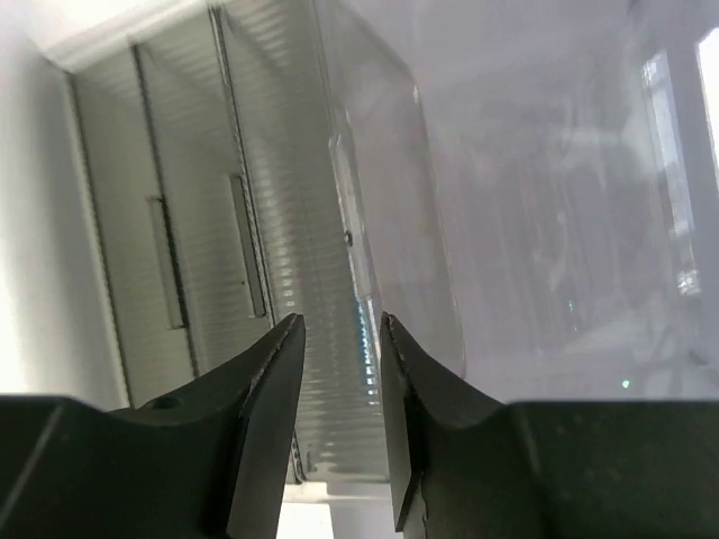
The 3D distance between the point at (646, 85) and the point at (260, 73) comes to 32.3 cm.
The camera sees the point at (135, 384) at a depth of 24.9 cm.
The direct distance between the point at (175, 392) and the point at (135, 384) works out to 19.5 cm.
